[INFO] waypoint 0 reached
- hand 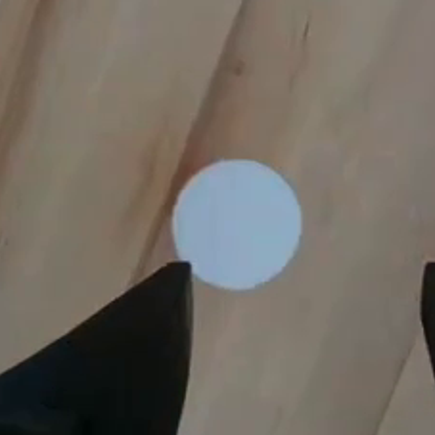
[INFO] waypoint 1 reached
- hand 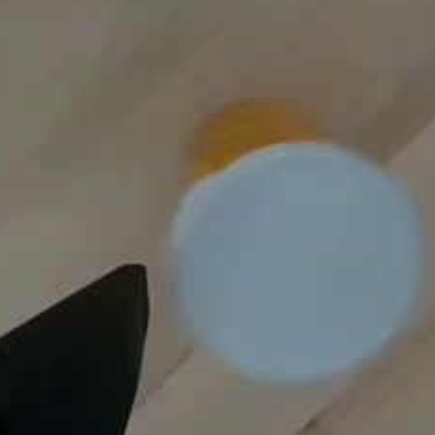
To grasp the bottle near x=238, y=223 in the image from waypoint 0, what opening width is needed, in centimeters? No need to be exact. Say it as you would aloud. Four centimetres.
